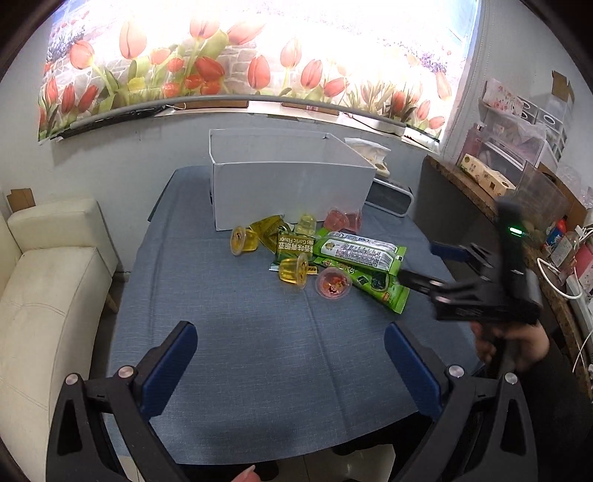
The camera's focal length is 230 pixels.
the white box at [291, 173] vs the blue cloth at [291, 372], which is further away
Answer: white box
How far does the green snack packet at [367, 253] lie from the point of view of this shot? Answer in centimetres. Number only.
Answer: 30.6
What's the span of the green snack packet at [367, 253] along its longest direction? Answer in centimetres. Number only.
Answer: 12.8
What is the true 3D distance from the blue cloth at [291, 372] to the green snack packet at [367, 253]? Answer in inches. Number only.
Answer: 7.3
